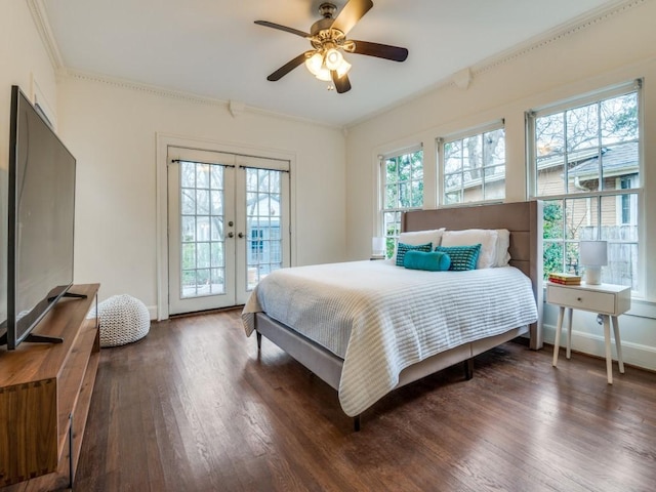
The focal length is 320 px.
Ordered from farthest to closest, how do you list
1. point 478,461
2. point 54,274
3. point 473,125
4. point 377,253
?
point 377,253, point 473,125, point 54,274, point 478,461

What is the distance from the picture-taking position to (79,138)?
10.9 ft

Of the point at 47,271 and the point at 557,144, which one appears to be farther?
the point at 557,144

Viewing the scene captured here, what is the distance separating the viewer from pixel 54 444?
39.2 inches

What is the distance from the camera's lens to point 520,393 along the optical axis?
6.68 feet

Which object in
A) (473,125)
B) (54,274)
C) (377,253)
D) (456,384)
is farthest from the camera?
(377,253)

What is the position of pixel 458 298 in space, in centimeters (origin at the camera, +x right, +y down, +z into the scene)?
(85, 34, 207)

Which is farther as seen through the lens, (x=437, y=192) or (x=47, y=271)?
(x=437, y=192)

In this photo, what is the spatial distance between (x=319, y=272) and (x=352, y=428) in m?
1.15

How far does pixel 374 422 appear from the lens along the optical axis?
68.7 inches

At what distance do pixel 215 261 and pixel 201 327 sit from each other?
956 mm

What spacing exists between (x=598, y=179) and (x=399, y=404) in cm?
243

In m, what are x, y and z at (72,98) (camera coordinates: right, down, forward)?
(-2.61, -1.50, 3.27)

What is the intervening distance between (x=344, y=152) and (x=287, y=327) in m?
3.61

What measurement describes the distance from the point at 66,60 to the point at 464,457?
4495mm

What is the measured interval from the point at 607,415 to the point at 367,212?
347cm

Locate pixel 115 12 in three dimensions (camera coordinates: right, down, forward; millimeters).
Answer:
(-1609, -1764, 2418)

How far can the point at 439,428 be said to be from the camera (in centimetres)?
168

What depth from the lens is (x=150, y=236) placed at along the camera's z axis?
3.69m

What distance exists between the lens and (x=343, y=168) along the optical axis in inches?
205

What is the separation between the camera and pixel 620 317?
2.45 meters

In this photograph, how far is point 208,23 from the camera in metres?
2.53

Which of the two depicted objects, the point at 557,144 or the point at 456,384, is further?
the point at 557,144
